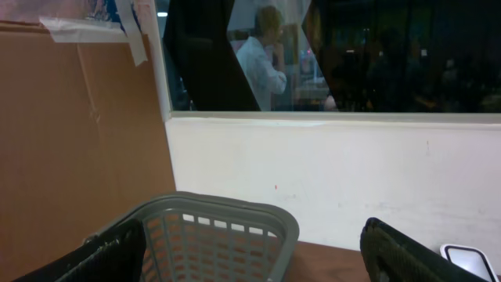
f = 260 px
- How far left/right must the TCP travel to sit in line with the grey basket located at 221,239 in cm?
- 5.5cm to the left.
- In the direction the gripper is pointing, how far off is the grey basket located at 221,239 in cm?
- 26.2cm.
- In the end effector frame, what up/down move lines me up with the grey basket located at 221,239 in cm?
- 28.7cm down.
